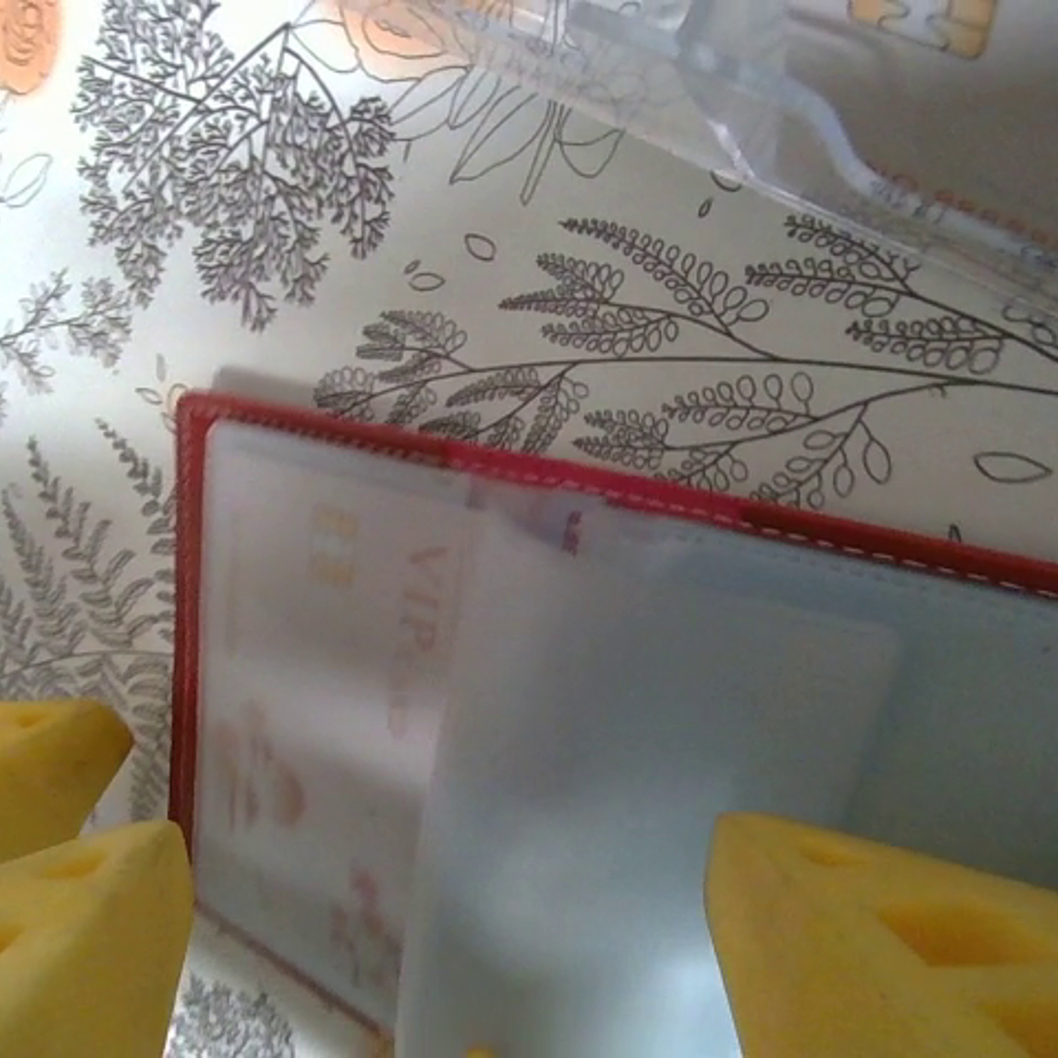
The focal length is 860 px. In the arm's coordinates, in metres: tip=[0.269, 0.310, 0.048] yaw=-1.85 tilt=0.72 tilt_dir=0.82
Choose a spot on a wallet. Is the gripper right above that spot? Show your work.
Wallet: pixel (483, 682)
Where the gripper would land: (571, 774)
Error right in the picture: about -0.014 m
Error up in the picture: about 0.010 m
Picture right, in the arm's axes = (cos(yaw), sin(yaw)) = (cos(-1.85), sin(-1.85)) = (-0.276, -0.961)
Picture up, in the arm's axes = (-sin(yaw), cos(yaw)) = (0.961, -0.276)
Move = error right * picture right + error up * picture up = -0.014 * (-0.276, -0.961) + 0.010 * (0.961, -0.276) = (0.013, 0.011) m
Goal = tip + move = (0.269, 0.310) + (0.013, 0.011) = (0.282, 0.321) m
Distance to move = sqrt(0.013^2 + 0.011^2) = 0.017 m
Lined up (within 0.02 m)? 0.017 < 0.02, so yes
